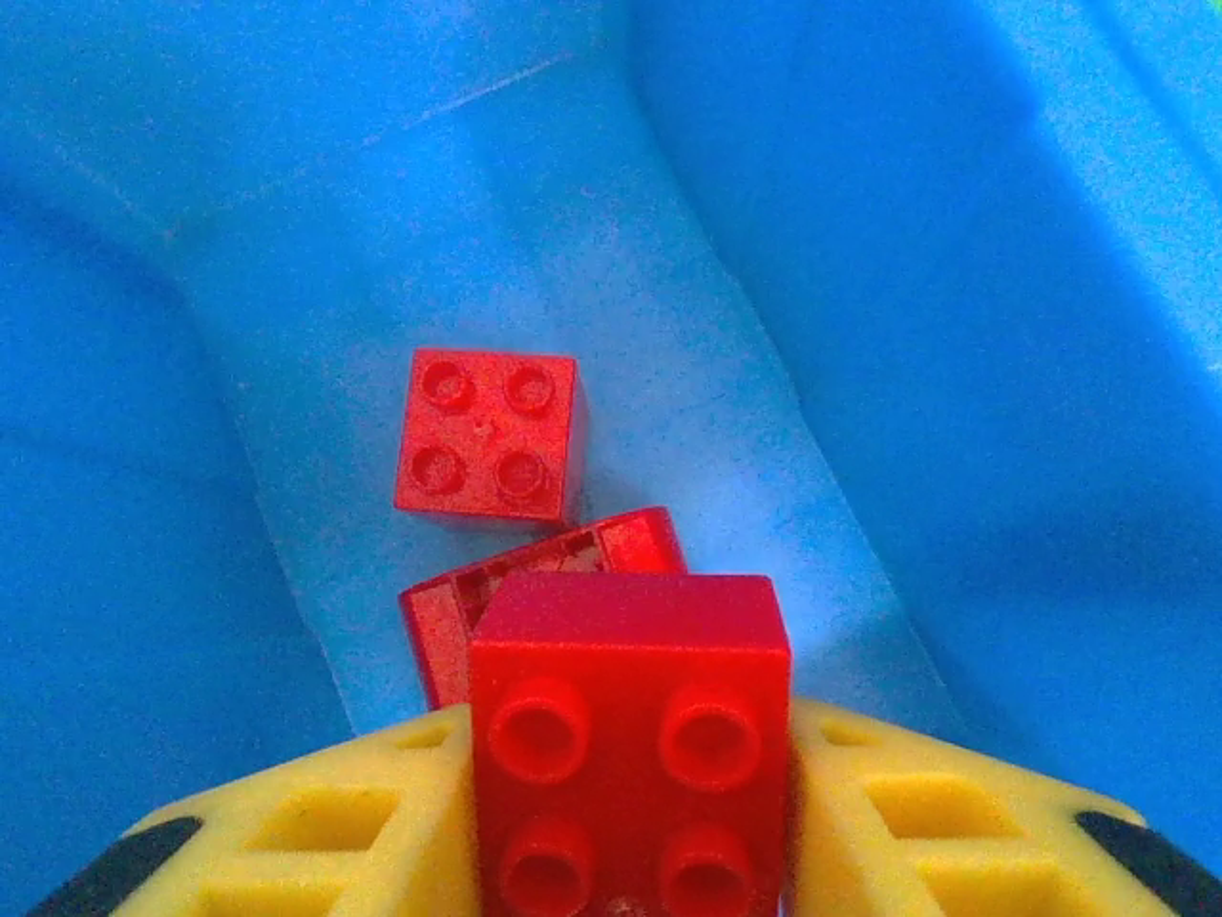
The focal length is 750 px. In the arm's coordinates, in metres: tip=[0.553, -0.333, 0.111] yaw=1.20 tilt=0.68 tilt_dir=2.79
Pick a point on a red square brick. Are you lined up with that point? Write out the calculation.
Red square brick: at (631, 669)
Spot straight below the gripper: (630, 741)
Gap right in the picture ≈ 0.000 m
Gap up in the picture ≈ 0.010 m
Picture right, in the arm's axes = (cos(yaw), sin(yaw)) = (cos(1.20), sin(1.20)) = (0.362, 0.932)
Picture up, in the arm's axes = (-sin(yaw), cos(yaw)) = (-0.932, 0.362)
Move = gap right × picture right + gap up × picture up = 0.000 × (0.362, 0.932) + 0.010 × (-0.932, 0.362) = (-0.009, 0.004) m
New position = tip + move = (0.553, -0.333) + (-0.009, 0.004) = (0.544, -0.329) m
Length of the move = √((-0.009)² + 0.004²) = 0.010 m
Lined up (within 0.02 m)? 0.010 < 0.02, so yes
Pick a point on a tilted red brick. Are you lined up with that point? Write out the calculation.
Tilted red brick: at (440, 627)
Spot straight below the gripper: (630, 741)
Gap right in the picture ≈ -0.039 m
Gap up in the picture ≈ 0.015 m
Picture right, in the arm's axes = (cos(yaw), sin(yaw)) = (cos(1.20), sin(1.20)) = (0.362, 0.932)
Picture up, in the arm's axes = (-sin(yaw), cos(yaw)) = (-0.932, 0.362)
Move = gap right × picture right + gap up × picture up = -0.039 × (0.362, 0.932) + 0.015 × (-0.932, 0.362) = (-0.028, -0.031) m
New position = tip + move = (0.553, -0.333) + (-0.028, -0.031) = (0.525, -0.364) m
Length of the move = √((-0.028)² + (-0.031)²) = 0.042 m
Lined up (within 0.02 m)? 0.042 ≥ 0.02, so no
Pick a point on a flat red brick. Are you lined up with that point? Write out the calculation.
Flat red brick: at (485, 434)
Spot straight below the gripper: (630, 741)
Gap right in the picture ≈ -0.028 m
Gap up in the picture ≈ 0.050 m
Picture right, in the arm's axes = (cos(yaw), sin(yaw)) = (cos(1.20), sin(1.20)) = (0.362, 0.932)
Picture up, in the arm's axes = (-sin(yaw), cos(yaw)) = (-0.932, 0.362)
Move = gap right × picture right + gap up × picture up = -0.028 × (0.362, 0.932) + 0.050 × (-0.932, 0.362) = (-0.057, -0.008) m
New position = tip + move = (0.553, -0.333) + (-0.057, -0.008) = (0.496, -0.341) m
Length of the move = √((-0.057)² + (-0.008)²) = 0.058 m
Lined up (within 0.02 m)? 0.058 ≥ 0.02, so no
